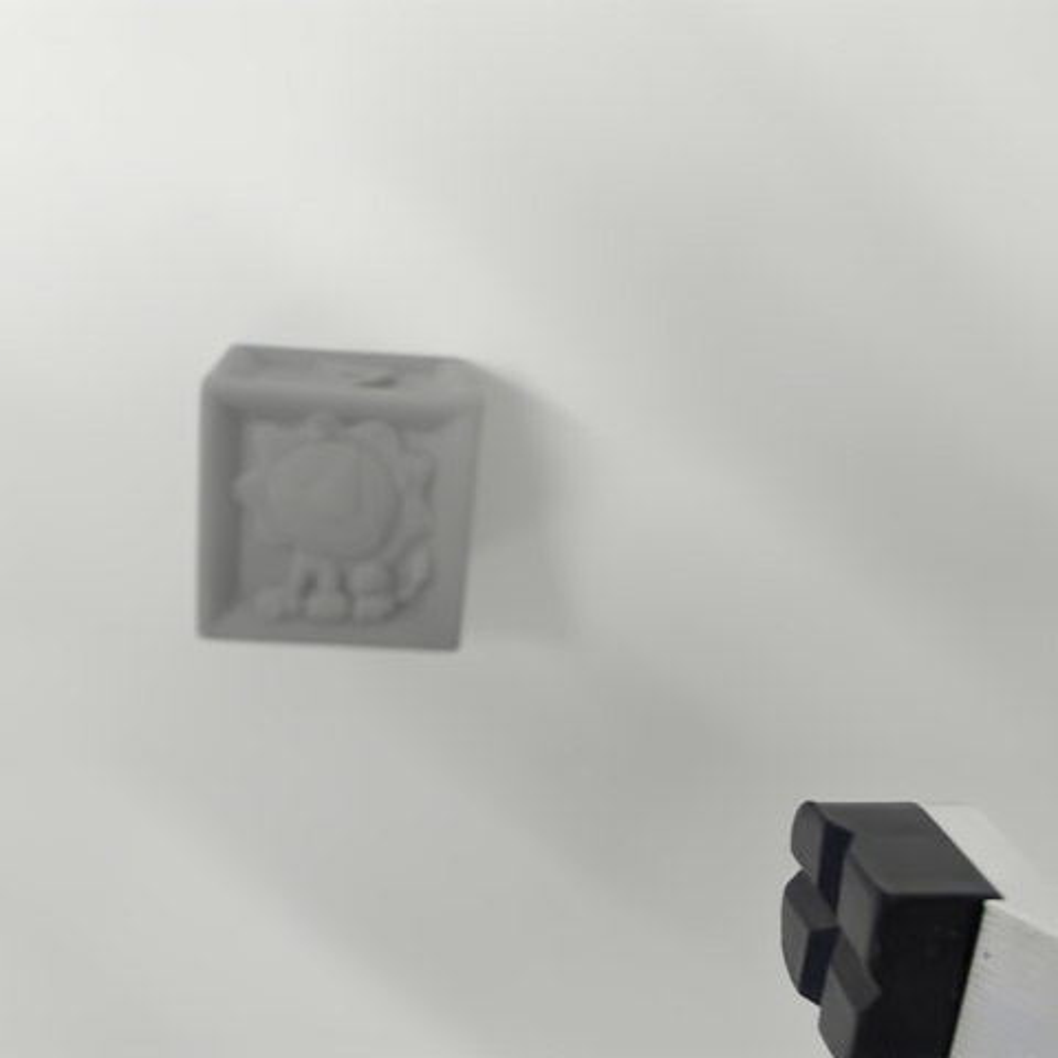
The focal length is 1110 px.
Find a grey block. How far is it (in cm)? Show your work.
Pixel: (336, 452)
Opposite edges: (200, 489), (473, 504)
Size in pixels = √((473 − 200)² + (504 − 489)²) = 273 px
True size ≈ 5.4 cm
Depth = focal length × true size / size in pixels = 1110 × 5.4 / 273 = 22.0 cm
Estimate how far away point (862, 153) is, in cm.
25.2
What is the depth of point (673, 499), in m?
0.27
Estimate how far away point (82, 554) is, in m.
0.28
